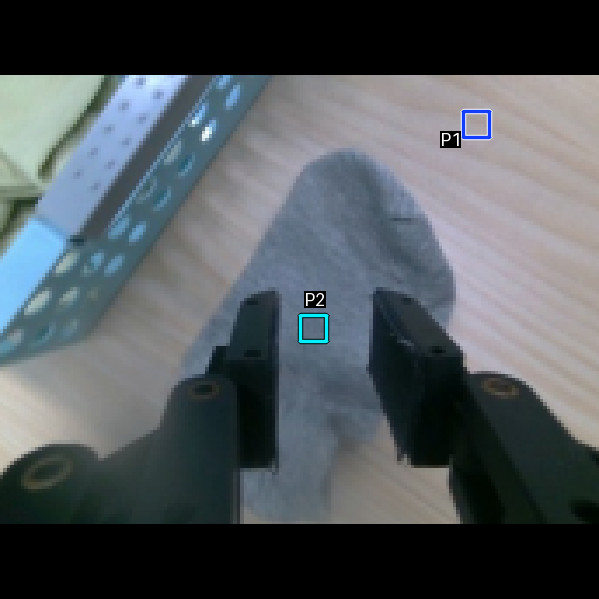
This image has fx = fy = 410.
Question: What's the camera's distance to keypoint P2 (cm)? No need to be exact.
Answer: 16 centimeters

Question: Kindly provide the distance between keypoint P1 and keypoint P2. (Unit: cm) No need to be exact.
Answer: 11 centimeters

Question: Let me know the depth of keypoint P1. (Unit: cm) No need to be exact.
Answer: 17 centimeters

